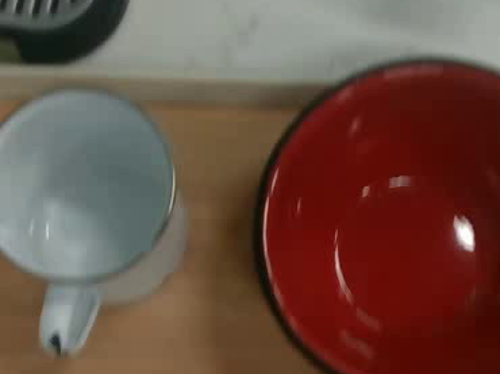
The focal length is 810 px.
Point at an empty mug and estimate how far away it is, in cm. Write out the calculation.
Location: (77, 195)
Endpoints: (34, 101), (131, 298)
Size in the image = sqrt((131 - 34)^2 + (298 - 101)^2) = 220 px
True size: about 10.3 cm
Distance = focal length * true size / size in the image = 810 * 10.3 / 220 = 37.9 cm
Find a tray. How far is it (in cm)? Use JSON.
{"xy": [207, 362], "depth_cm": 41.9}
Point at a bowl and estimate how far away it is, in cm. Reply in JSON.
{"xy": [435, 226], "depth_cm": 41.9}
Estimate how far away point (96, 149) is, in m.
0.375
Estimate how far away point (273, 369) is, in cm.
41.8
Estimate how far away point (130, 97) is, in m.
0.442
